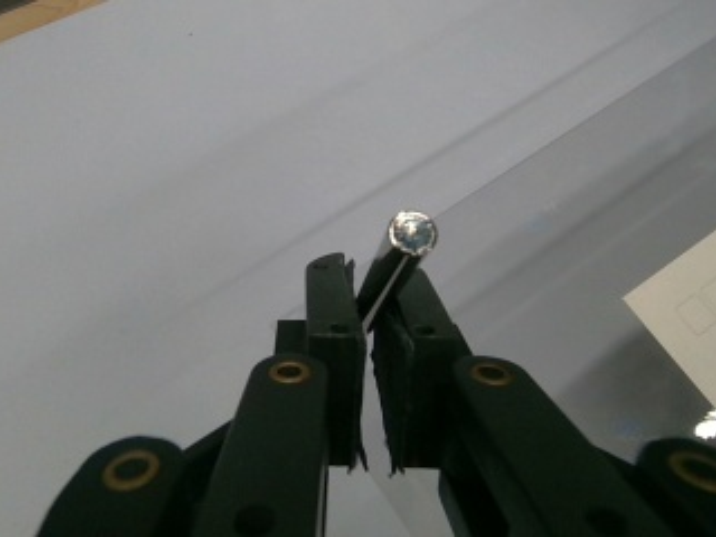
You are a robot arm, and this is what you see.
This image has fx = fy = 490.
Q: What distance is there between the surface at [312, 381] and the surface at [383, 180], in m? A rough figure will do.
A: About 0.18 m.
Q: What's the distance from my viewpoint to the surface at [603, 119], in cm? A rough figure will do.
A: That's 26 cm.
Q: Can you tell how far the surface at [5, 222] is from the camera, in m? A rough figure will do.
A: I'd say 0.21 m.
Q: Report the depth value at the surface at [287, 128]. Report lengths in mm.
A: It's 246 mm away.
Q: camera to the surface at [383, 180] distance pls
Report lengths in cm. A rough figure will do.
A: That's 24 cm.
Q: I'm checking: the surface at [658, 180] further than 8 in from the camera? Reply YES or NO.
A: YES
